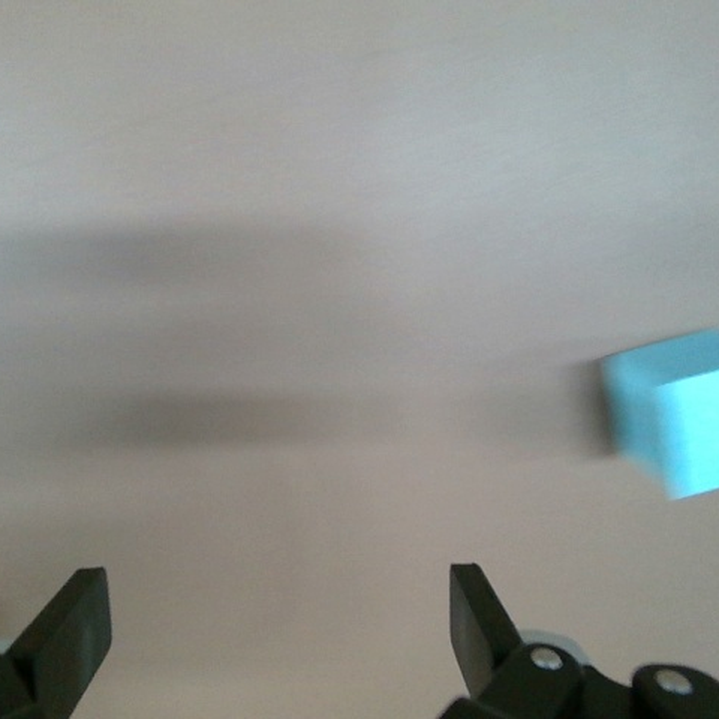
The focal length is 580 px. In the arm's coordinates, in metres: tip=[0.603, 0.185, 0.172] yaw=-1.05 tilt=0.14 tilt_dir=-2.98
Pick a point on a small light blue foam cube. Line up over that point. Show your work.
Small light blue foam cube: at (703, 400)
Spot straight below the gripper: (312, 392)
Error right in the image ~ 0.185 m
Error up in the image ~ 0.014 m
Image right, in the arm's axes = (cos(yaw), sin(yaw)) = (cos(-1.05), sin(-1.05)) = (0.498, -0.867)
Image up, in the arm's axes = (-sin(yaw), cos(yaw)) = (0.867, 0.498)
Move = error right * image right + error up * image up = 0.185 * (0.498, -0.867) + 0.014 * (0.867, 0.498) = (0.104, -0.153) m
New position = tip + move = (0.603, 0.185) + (0.104, -0.153) = (0.707, 0.032) m
Length of the move = sqrt(0.104**2 + (-0.153)**2) = 0.185 m
Lined up to begin with (within 0.02 m)? 0.185 >= 0.02, so no
